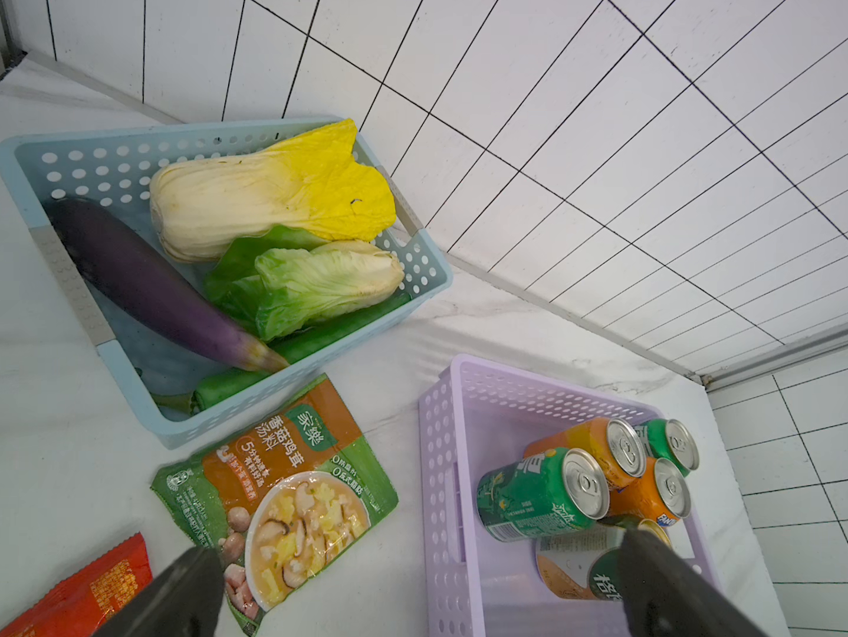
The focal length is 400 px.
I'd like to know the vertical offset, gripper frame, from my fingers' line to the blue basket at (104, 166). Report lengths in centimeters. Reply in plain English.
In the wrist camera image, the vertical offset of the blue basket at (104, 166) from the gripper's pointing line is 5.9 cm up.
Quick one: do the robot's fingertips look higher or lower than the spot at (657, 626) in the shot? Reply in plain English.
In the shot, the robot's fingertips appear higher than the spot at (657, 626).
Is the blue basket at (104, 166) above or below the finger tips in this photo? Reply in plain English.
The blue basket at (104, 166) appears above the finger tips in the photo.
